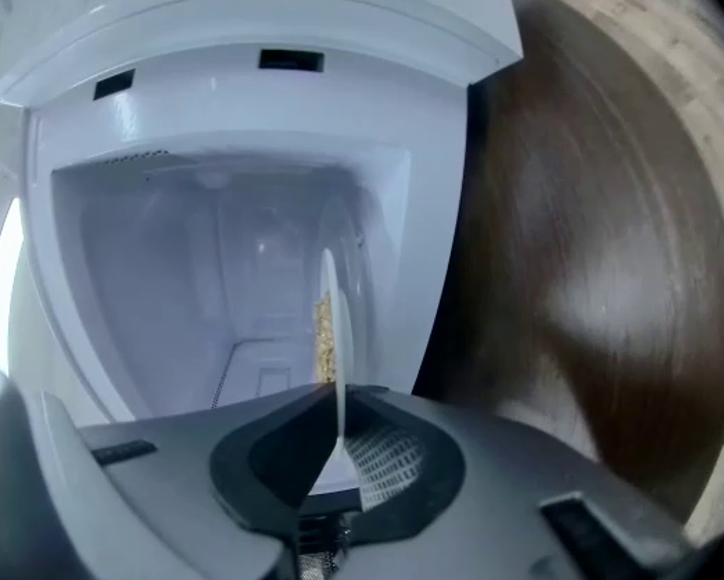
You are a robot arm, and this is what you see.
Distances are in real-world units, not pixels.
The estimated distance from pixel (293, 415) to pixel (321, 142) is 0.11 meters.
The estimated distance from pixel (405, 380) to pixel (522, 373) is 0.07 meters.
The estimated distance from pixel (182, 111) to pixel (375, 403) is 0.14 meters.
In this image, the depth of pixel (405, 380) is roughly 0.14 meters.
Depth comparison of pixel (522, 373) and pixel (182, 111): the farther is pixel (522, 373).
